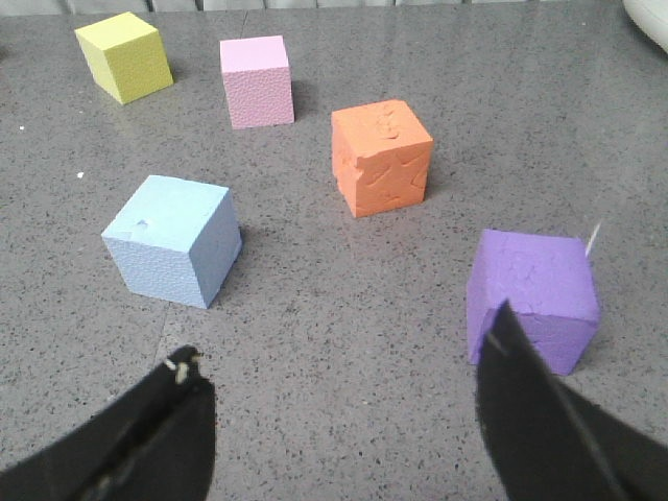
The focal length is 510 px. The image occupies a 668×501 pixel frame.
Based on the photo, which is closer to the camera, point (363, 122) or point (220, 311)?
point (220, 311)

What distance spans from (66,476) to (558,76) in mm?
585

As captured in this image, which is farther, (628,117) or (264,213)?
(628,117)

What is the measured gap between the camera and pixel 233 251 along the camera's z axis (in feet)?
1.233

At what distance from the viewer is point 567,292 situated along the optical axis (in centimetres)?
27.9

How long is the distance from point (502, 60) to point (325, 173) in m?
0.270

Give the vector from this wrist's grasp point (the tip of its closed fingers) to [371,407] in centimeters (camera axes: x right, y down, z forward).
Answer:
(2.0, 6.6, 18.3)

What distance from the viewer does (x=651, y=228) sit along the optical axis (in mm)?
391

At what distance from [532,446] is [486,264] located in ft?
0.704

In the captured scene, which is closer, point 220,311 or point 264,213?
point 220,311

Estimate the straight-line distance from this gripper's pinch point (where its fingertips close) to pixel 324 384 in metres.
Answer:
0.202

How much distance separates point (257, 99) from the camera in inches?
18.75

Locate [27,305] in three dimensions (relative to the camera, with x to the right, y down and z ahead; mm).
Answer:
(-209, 46, 357)

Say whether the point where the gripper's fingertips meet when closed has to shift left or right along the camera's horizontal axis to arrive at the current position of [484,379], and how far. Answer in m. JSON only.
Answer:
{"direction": "right", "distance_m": 0.030}

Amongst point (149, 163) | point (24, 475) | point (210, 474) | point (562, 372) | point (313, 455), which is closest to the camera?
point (24, 475)

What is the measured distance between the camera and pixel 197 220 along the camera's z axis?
12.86 inches

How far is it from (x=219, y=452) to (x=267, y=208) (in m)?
0.196

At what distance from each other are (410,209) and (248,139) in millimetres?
173

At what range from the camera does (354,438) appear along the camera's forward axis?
0.287 m

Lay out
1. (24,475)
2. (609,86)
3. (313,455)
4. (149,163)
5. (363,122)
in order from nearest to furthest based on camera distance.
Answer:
(24,475) → (313,455) → (363,122) → (149,163) → (609,86)

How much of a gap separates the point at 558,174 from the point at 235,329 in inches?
11.63

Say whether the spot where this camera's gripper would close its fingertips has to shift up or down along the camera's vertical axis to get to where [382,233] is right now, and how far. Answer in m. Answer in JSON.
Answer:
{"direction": "up", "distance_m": 0.036}

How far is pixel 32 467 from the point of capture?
70 millimetres

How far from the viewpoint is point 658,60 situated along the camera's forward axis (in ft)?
1.840

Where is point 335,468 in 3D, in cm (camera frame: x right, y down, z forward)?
(0.3, 12.3, 27.7)

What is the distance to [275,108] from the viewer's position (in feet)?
1.593

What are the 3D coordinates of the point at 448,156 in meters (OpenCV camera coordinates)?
(0.105, -0.073, 0.458)
